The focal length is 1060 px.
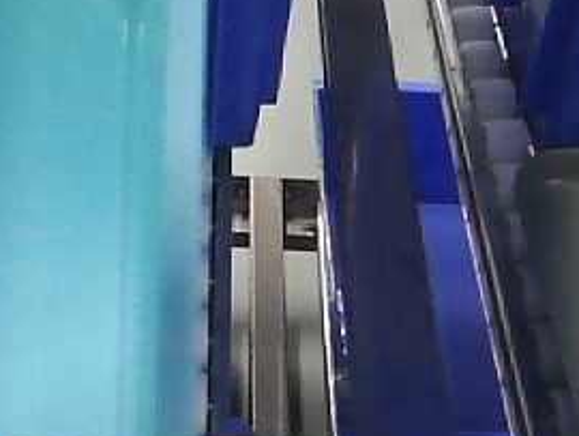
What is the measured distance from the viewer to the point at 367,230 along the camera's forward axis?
510mm

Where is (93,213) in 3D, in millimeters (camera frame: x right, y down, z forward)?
(-44, -1, 236)

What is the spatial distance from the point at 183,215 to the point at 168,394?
20mm

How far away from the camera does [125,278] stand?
0.794ft

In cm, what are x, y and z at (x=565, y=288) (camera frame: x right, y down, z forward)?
(11.8, 3.1, 48.5)

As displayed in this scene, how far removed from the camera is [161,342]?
112 millimetres

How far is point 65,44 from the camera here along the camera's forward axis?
241 mm

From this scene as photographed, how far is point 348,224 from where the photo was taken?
0.52 metres

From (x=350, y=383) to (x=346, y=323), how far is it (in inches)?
1.49

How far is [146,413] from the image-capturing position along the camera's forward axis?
10.9 cm

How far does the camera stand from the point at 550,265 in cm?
49.4

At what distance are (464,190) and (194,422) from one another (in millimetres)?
460

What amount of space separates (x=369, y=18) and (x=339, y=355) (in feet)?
0.86

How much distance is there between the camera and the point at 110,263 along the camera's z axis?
239mm

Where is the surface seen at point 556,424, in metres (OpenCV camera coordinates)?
(0.109, 0.086, 0.462)

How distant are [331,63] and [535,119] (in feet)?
0.40

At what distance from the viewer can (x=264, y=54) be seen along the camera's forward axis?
0.51m
